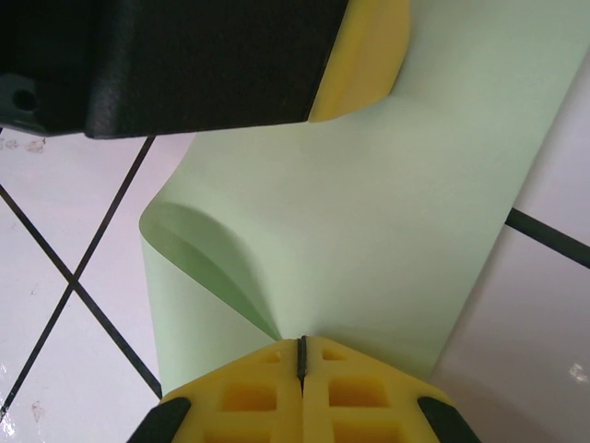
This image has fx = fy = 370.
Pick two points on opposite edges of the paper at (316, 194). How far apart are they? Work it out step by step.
Actual span ≈ 11.2 cm
Endpoints: (151, 203), (521, 183)
Span in pixels = √((521 - 151)² + (203 - 183)²) = 371 px
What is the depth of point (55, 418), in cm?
13.7
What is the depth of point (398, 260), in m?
0.090
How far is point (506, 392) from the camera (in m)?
0.077
